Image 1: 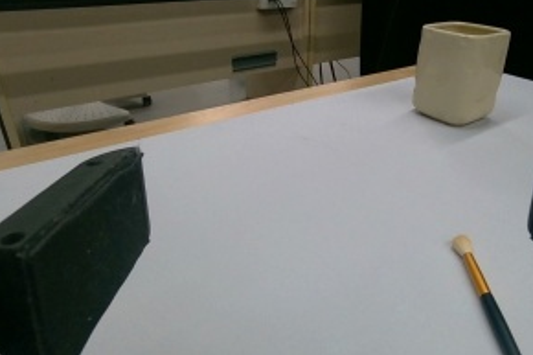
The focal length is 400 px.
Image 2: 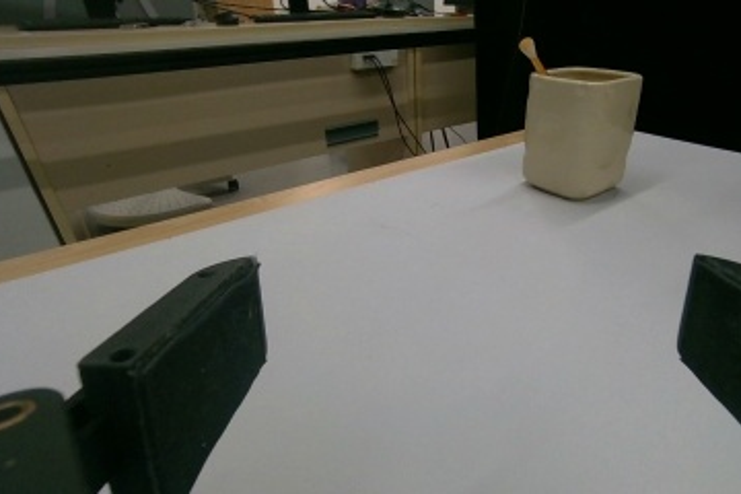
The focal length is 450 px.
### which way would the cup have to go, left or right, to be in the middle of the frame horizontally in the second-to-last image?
Left.

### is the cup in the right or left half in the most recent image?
Right.

